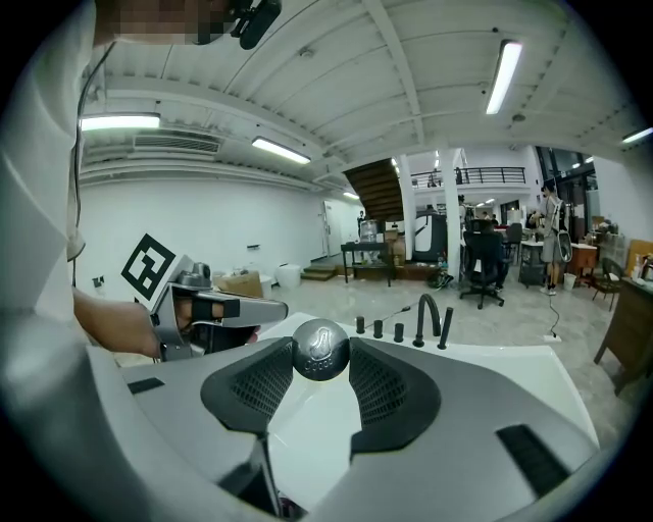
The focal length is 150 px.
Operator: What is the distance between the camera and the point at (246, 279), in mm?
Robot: 2228 mm from the camera.
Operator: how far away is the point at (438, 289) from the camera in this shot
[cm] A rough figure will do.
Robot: Roughly 225 cm from the viewpoint.
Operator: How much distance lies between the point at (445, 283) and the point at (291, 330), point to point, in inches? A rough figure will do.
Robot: Straight line: 104 in.
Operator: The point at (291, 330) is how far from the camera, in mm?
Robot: Looks like 907 mm.
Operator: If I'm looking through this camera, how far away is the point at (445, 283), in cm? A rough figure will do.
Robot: Estimated at 222 cm.
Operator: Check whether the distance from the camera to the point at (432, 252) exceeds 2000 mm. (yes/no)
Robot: yes
